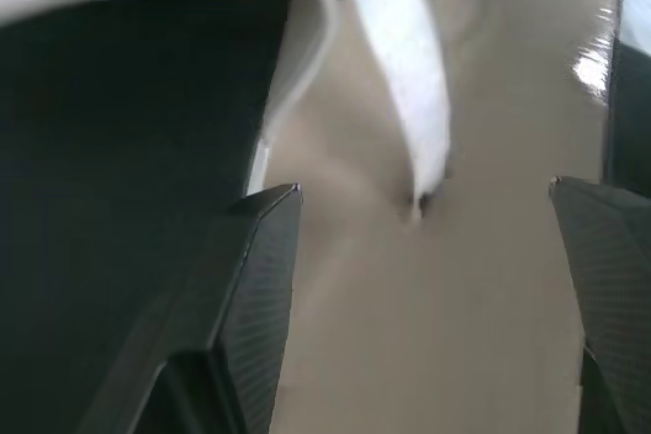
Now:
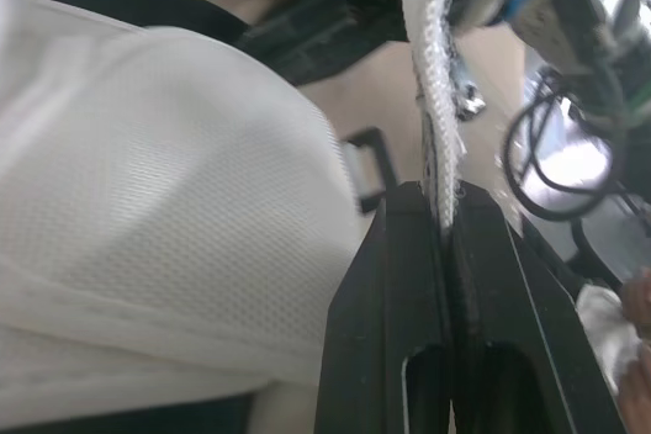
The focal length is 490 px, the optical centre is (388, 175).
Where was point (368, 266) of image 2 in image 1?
on the gripper
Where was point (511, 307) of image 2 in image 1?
on the gripper
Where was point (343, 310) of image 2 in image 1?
on the gripper
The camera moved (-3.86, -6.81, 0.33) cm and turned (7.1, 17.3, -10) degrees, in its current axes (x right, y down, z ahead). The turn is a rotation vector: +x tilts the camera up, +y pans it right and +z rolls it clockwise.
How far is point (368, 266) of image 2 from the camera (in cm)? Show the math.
In image 1: it moves with the camera, so can't triangulate
Depth by eye ≈ 6.8 cm
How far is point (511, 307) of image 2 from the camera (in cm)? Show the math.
In image 1: it moves with the camera, so can't triangulate
Depth by eye ≈ 6.0 cm
